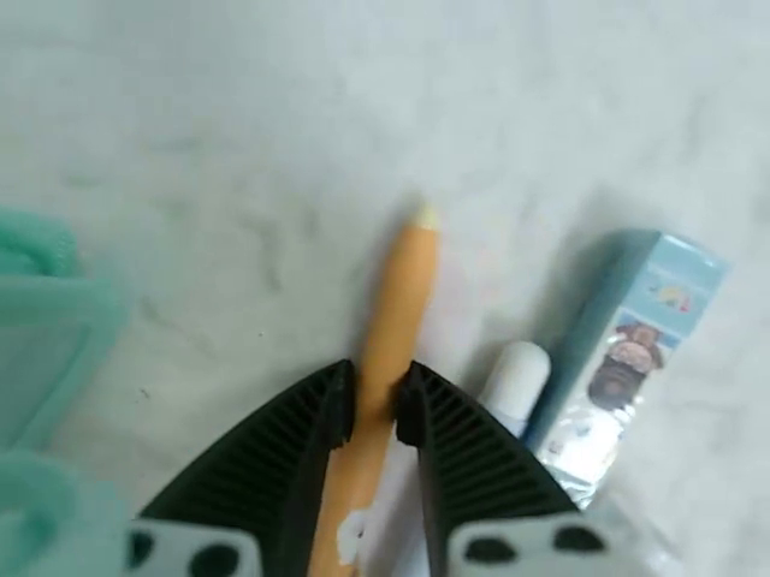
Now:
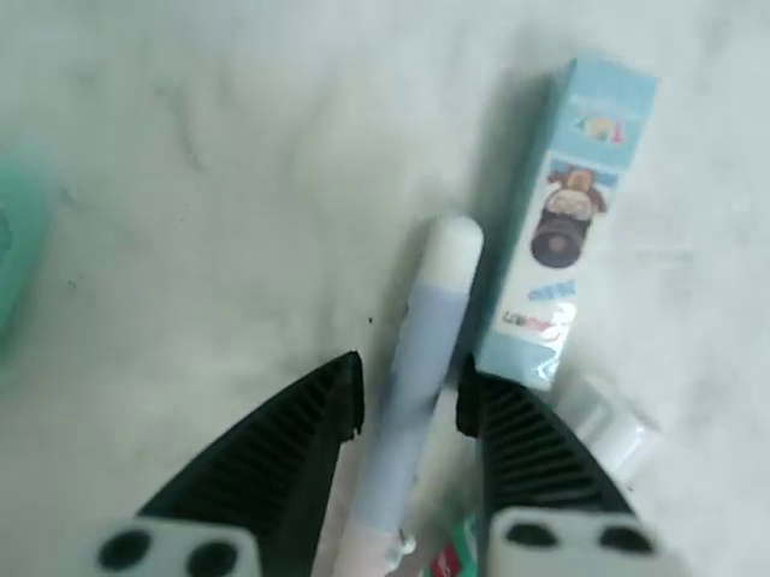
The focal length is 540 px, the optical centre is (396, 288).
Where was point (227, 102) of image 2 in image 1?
[311, 235]
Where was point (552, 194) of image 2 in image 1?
[617, 343]
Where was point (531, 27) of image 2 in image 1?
[599, 190]
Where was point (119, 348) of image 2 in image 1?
[177, 454]
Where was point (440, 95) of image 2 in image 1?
[511, 243]
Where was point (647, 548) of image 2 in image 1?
on the gripper
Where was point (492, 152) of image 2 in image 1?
[555, 297]
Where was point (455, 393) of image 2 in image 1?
hidden
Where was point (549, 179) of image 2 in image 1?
[616, 330]
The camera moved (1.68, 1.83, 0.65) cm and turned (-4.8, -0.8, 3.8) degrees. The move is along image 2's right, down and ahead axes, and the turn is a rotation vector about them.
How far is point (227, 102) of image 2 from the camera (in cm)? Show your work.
Same point in image 1: (311, 235)
Lens distortion: small
Corrected for the turn = (311, 235) rotated by (4.8, 0.8, -3.8) degrees = (313, 195)
Disparity in y = 195 - 102 = 93 px
Pixels from centre = 195 - 288 = -93 px
Depth = (focal length * move down - pixels from centre * move ahead) / disparity = (540 * 1.83 - (-93) * 0.65) / 93 = (988.2 - (-60.45)) / 93 = 1048.65 / 93 = 11.3 cm
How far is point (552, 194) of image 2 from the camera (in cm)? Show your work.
Same point in image 1: (617, 343)
Lens distortion: small
Corrected for the turn = (617, 343) rotated by (4.8, 0.8, -3.8) degrees = (627, 283)
Disparity in y = 283 - 194 = 89 px
Pixels from centre = 283 - 288 = -5 px
Depth = (focal length * move down - pixels from centre * move ahead) / disparity = (540 * 1.83 - (-5) * 0.65) / 89 = (988.2 - (-3.25)) / 89 = 991.45 / 89 = 11.1 cm
